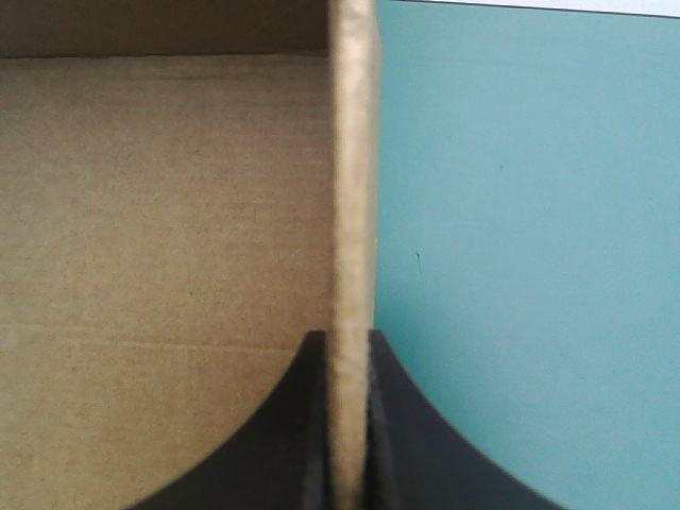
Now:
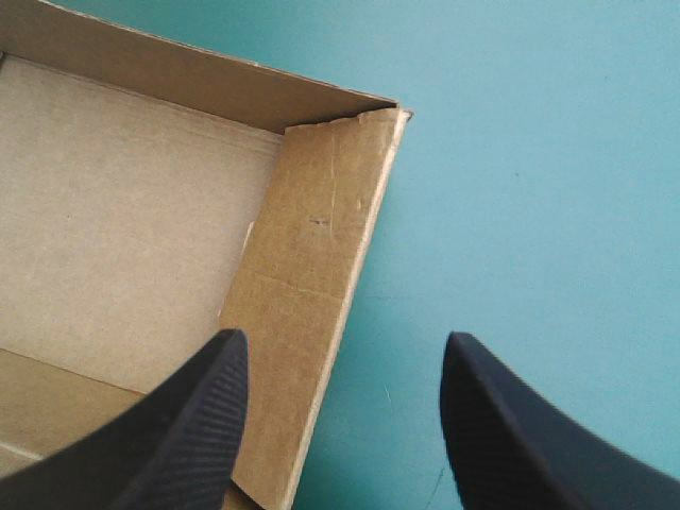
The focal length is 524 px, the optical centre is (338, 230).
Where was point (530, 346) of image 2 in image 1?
hidden
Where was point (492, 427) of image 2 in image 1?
on the gripper
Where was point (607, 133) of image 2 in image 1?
[504, 219]
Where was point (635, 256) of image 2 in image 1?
[529, 333]
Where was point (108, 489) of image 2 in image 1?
on the gripper
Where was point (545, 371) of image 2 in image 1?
hidden
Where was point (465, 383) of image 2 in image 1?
on the gripper
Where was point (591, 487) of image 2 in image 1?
on the gripper
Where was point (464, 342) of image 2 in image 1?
on the gripper
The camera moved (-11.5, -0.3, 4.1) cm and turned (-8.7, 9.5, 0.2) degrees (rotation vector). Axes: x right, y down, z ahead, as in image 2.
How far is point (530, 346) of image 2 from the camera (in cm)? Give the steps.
Match in image 1: hidden, so can't triangulate
Depth by eye ≈ 31.3 cm
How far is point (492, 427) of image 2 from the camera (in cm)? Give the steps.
Match in image 1: it moves with the camera, so can't triangulate
Depth by eye ≈ 8.8 cm
